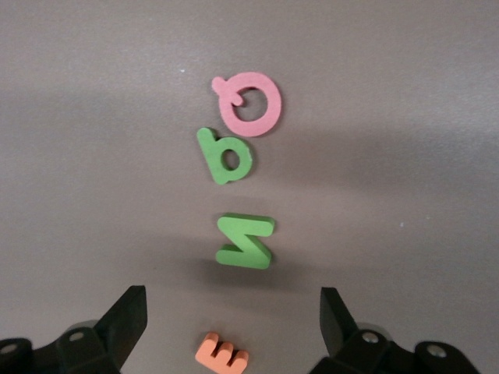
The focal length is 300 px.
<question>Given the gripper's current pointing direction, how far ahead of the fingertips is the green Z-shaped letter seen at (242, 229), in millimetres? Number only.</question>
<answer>13</answer>
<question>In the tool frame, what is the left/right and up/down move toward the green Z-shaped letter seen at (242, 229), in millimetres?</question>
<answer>right: 5, then up: 39</answer>
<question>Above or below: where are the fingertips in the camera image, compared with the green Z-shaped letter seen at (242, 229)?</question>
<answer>below</answer>
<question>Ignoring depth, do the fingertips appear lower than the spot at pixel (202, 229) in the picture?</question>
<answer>yes</answer>
